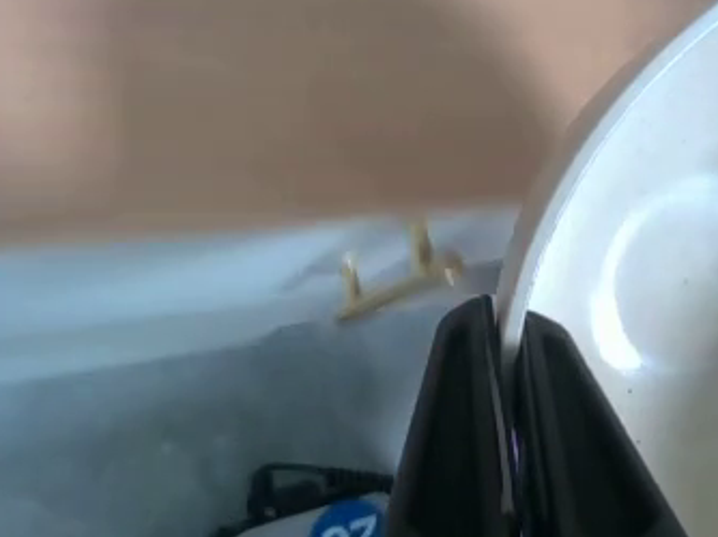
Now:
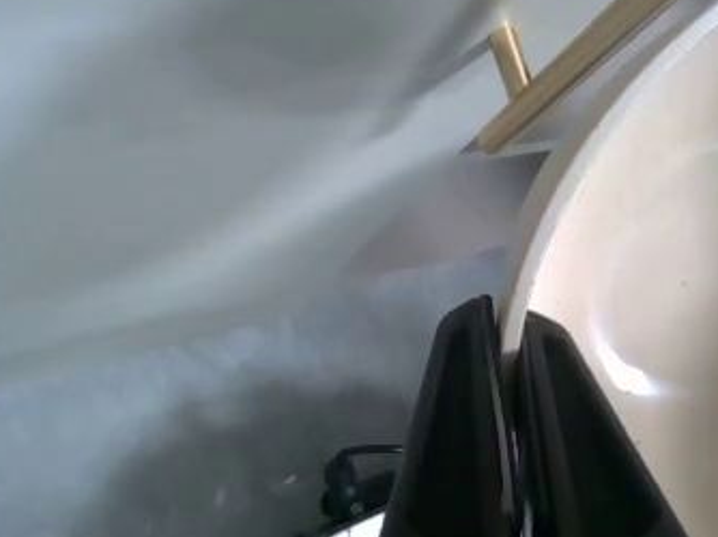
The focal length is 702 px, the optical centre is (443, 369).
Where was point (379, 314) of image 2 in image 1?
[326, 349]
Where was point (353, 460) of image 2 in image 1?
[273, 474]
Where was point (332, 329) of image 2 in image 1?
[284, 357]
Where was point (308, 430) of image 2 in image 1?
[252, 439]
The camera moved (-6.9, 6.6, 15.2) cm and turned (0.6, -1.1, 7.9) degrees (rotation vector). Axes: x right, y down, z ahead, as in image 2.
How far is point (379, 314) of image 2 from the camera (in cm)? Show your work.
Match in image 1: (326, 349)
Lens distortion: small
Without the rotation = (326, 349) rotated by (-0.6, 1.1, -7.9) degrees = (339, 372)
Shift in y = 372 - 314 = 58 px
Pixels from centre = 372 - 369 = 3 px
Depth = (focal length × move down - pixels from centre × move ahead) / shift = (702 × 6.6 - 3 × 15.2) / 58 = (4633.2 - 45.6) / 58 = 4587.6 / 58 = 79.1 cm
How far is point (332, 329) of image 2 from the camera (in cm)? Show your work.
Match in image 1: (284, 357)
Lens distortion: small
Without the rotation = (284, 357) rotated by (-0.6, 1.1, -7.9) degrees = (298, 385)
Shift in y = 385 - 329 = 56 px
Pixels from centre = 385 - 369 = 16 px
Depth = (focal length × move down - pixels from centre × move ahead) / shift = (702 × 6.6 - 16 × 15.2) / 56 = (4633.2 - 243.2) / 56 = 4390 / 56 = 78.4 cm
